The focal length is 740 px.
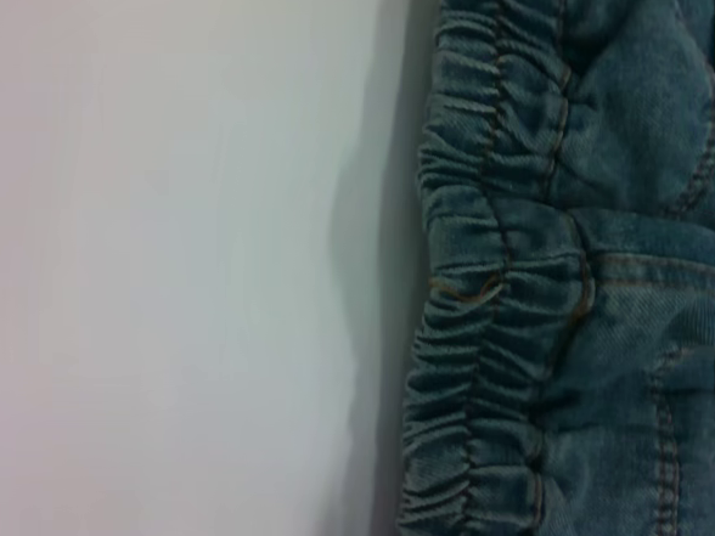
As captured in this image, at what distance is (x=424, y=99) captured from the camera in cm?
20.1

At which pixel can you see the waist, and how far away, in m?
(484, 292), 0.189 m

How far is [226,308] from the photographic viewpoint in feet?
0.552

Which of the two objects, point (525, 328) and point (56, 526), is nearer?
point (56, 526)

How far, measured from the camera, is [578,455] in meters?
0.209

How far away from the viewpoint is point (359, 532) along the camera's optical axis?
18.5 cm

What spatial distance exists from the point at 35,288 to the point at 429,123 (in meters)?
0.103

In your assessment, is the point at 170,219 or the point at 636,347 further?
the point at 636,347

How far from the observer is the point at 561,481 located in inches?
8.08

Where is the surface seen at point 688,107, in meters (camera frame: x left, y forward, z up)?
(-0.097, 0.220, 0.047)

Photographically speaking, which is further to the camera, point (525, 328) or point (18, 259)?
point (525, 328)

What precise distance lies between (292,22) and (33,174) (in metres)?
0.071

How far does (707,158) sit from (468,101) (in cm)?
8.5

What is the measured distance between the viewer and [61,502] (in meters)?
0.149

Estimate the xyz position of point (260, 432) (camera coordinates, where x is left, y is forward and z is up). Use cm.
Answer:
(2.2, 17.1, -3.8)

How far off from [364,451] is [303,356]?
3.0 cm

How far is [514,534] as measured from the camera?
195mm

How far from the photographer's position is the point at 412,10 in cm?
20.0
